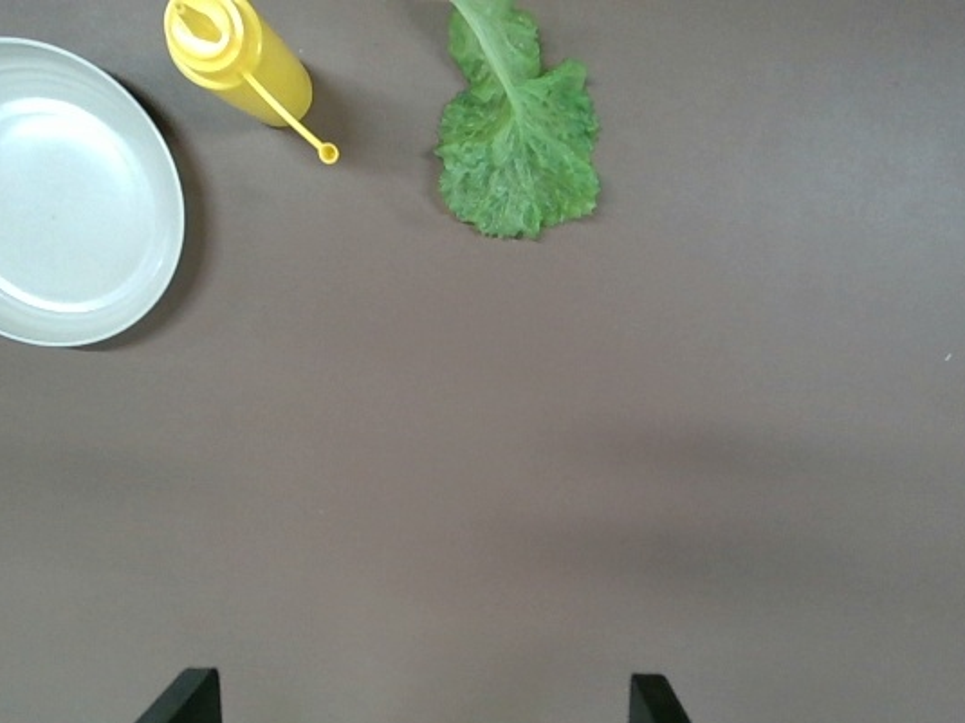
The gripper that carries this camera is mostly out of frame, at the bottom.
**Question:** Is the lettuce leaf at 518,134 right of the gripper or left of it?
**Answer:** right

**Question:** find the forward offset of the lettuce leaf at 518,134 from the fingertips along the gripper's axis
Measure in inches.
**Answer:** 13.1 inches

